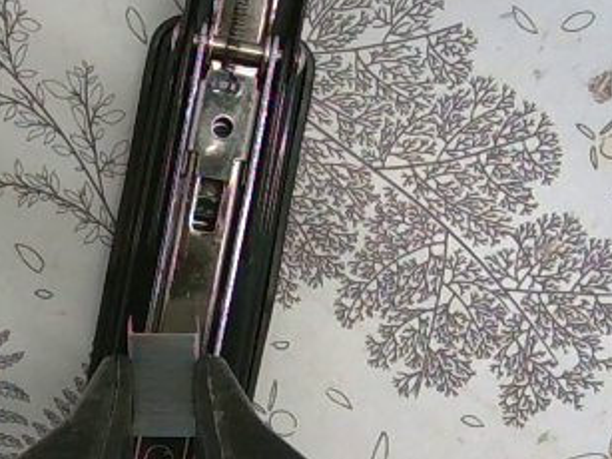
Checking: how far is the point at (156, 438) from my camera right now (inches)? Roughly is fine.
6 in

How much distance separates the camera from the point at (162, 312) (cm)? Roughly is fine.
16 cm

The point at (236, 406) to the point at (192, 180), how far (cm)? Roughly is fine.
6 cm

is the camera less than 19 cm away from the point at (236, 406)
Yes

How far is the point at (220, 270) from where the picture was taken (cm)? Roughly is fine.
16 cm

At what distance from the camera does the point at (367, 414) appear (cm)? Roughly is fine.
19 cm

